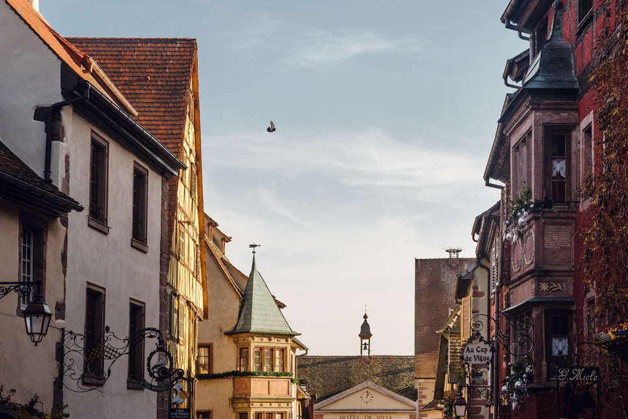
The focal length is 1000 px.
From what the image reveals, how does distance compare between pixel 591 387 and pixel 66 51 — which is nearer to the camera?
pixel 591 387

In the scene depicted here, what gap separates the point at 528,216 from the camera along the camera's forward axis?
17059 millimetres

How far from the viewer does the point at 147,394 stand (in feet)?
67.0

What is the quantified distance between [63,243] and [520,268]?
801 cm

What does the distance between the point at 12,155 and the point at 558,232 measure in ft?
29.4

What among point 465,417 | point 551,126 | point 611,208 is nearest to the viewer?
point 611,208

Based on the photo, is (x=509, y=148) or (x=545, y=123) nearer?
(x=545, y=123)

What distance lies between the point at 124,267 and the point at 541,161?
7.92m

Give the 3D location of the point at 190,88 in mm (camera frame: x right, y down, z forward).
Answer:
(-3283, -3205, 26651)

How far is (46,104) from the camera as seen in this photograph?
1618cm

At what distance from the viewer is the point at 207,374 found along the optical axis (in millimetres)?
38146

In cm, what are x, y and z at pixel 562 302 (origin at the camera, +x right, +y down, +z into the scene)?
(418, 157, 1687)

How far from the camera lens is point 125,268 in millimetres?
19048

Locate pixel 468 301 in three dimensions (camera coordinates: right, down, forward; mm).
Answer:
(5021, 2989, 32613)

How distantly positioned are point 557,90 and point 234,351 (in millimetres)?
23795

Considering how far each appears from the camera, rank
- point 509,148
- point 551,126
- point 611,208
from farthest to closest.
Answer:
point 509,148 → point 551,126 → point 611,208

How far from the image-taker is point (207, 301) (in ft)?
125

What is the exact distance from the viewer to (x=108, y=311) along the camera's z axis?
17984mm

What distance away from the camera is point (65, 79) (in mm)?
16212

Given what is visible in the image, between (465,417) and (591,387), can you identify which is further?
(465,417)

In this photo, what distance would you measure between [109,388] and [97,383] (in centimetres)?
82

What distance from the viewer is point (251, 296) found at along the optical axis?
1552 inches

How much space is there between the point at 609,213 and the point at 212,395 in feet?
83.9
